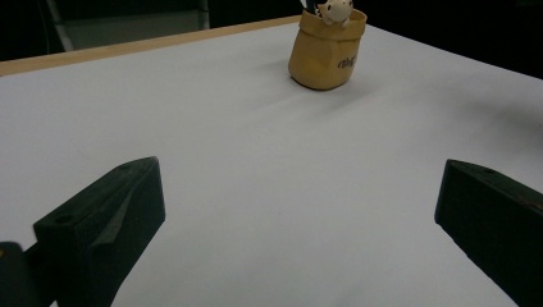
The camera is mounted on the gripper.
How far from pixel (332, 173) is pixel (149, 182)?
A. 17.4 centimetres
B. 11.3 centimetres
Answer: A.
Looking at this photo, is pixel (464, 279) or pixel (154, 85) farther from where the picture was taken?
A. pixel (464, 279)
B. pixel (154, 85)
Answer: B.
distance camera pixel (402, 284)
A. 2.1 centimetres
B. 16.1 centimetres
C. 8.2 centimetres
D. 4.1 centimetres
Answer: B.
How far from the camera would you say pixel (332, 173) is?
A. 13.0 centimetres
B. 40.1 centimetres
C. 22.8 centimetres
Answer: C.
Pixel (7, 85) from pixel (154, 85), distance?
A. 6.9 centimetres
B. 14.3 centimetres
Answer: B.
